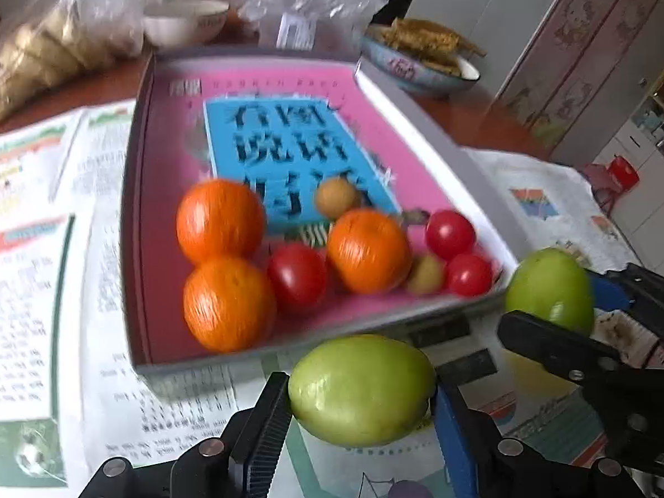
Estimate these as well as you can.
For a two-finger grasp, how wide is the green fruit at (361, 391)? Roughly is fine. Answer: It measures about 5 centimeters.
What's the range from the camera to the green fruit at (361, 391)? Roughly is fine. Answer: 10 centimeters from the camera.
